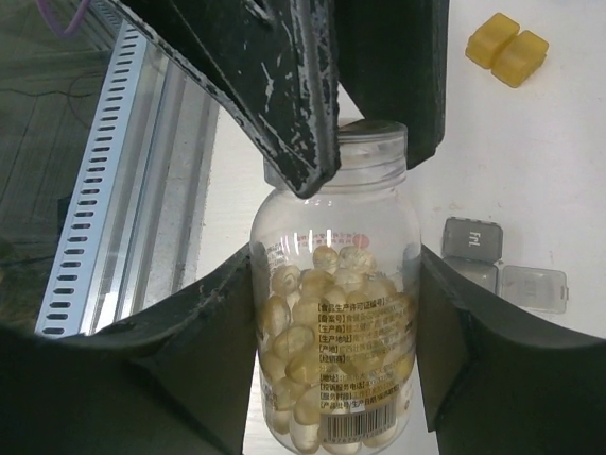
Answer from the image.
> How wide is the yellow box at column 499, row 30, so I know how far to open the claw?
About 2.8 centimeters
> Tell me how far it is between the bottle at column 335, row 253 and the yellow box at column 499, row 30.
About 32.0 centimeters
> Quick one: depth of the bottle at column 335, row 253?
About 10.4 centimeters
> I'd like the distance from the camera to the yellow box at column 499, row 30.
About 34.7 centimeters
